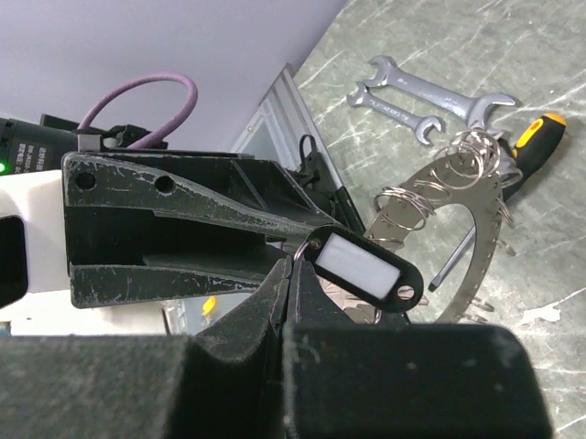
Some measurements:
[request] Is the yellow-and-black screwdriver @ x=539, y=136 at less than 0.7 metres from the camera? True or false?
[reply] true
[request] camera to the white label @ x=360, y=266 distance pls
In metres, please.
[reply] 0.170 metres
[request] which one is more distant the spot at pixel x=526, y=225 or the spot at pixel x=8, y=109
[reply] the spot at pixel x=8, y=109
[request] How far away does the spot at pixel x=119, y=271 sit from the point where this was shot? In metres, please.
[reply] 0.183 metres
